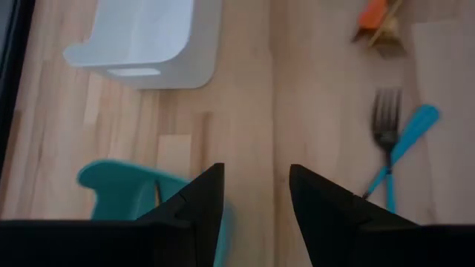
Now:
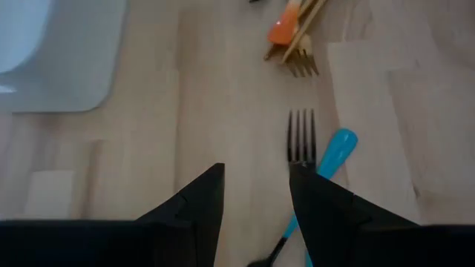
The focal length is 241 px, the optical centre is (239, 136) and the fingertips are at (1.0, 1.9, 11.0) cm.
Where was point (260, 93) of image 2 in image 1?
[348, 74]
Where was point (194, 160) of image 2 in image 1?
[288, 129]
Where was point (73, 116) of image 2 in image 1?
[186, 92]
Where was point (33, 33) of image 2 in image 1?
[180, 32]
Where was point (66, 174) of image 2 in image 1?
[184, 138]
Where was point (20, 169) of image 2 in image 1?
[150, 133]
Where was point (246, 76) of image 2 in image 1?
[334, 57]
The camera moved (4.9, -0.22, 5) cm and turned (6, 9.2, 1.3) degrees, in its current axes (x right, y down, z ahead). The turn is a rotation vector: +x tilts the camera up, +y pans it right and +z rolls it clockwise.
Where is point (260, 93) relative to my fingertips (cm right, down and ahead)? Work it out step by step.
Same point in image 1: (348, 74)
Lens distortion: small
Corrected for the turn = (348, 74) rotated by (-6, -9.2, -1.3) degrees = (301, 101)
Shift in x = 301 − 260 = 41 px
Pixels from centre = 301 − 239 = 62 px
Depth = (focal length × move right − pixels from centre × move ahead) / shift = (241 × 4.9 − 62 × 5) / 41 = (1180.9 − 310) / 41 = 870.9 / 41 = 21.2 cm
Right of the camera = (x − centre x) × depth / focal length = (260 − 239) × 21.2 / 241 = 1.8 cm
Down from the camera = (y − centre y) × depth / focal length = (93 − 136) × 21.2 / 241 = -3.8 cm
From the fingertips = (right, down, depth) − fingertips = (1.8, -3.8, 21.2) − (1.0, 1.9, 11.0) = (0.8, -5.7, 10.2) cm
Between the fingers? no
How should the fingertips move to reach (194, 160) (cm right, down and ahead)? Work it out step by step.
Same point in image 1: (288, 129)
Lens distortion: small
Corrected for the turn = (288, 129) rotated by (-6, -9.2, -1.3) degrees = (249, 154)
Shift in x = 249 − 194 = 55 px
Pixels from centre = 249 − 239 = 10 px
Depth = (focal length × move right − pixels from centre × move ahead) / shift = (241 × 4.9 − 10 × 5) / 55 = (1180.9 − 50) / 55 = 1130.9 / 55 = 20.6 cm
Right of the camera = (x − centre x) × depth / focal length = (194 − 239) × 20.6 / 241 = -3.8 cm
Down from the camera = (y − centre y) × depth / focal length = (160 − 136) × 20.6 / 241 = 2.1 cm
From the fingertips = (right, down, depth) − fingertips = (-3.8, 2.1, 20.6) − (1.0, 1.9, 11.0) = (-4.8, 0.2, 9.6) cm
Between the fingers? no
